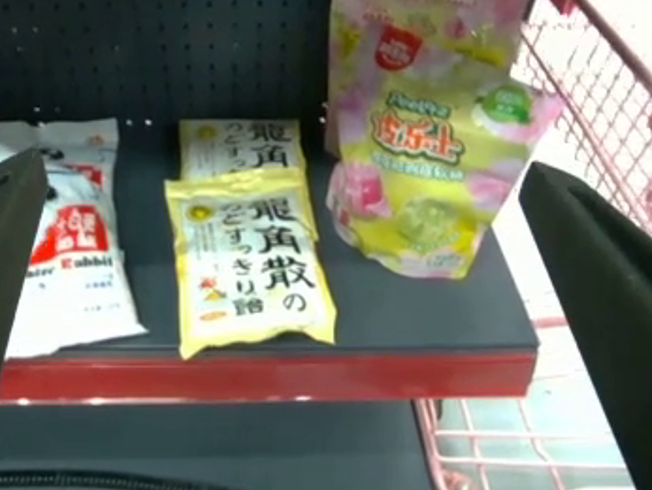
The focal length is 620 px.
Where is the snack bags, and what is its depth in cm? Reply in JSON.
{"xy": [244, 242], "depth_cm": 54.3}
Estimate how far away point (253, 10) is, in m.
0.587
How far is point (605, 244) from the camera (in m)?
0.102
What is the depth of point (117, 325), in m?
0.487
